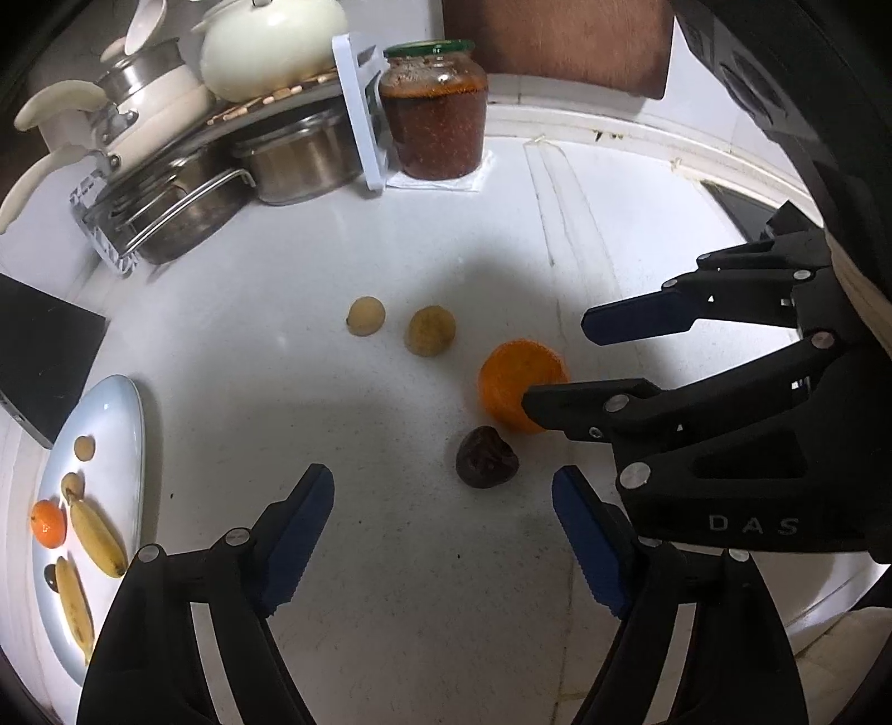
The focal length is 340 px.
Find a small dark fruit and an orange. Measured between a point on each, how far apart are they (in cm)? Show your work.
Small dark fruit: at (488, 462), depth ~ 14.7 cm
Orange: at (515, 366), depth ~ 15.5 cm
Gap in the image plane ~ 4.5 cm
Depth gap = 15.5 - 14.7 = 0.8 cm
Total distance = sqrt(gap in the image plane**2 + depth gap**2) = sqrt(4.5**2 + 0.8**2) = 4.6 cm
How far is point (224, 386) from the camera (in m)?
0.21
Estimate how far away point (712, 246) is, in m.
0.24
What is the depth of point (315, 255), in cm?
26.3
